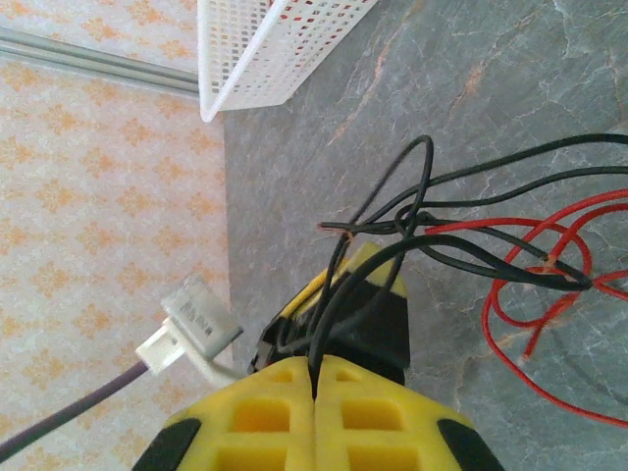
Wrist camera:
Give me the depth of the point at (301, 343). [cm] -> roughly 18.6 centimeters
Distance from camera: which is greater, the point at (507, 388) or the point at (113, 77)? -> the point at (113, 77)
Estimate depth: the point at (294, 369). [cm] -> roughly 8.3 centimeters
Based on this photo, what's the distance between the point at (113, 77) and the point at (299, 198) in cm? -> roughly 51.7 centimeters
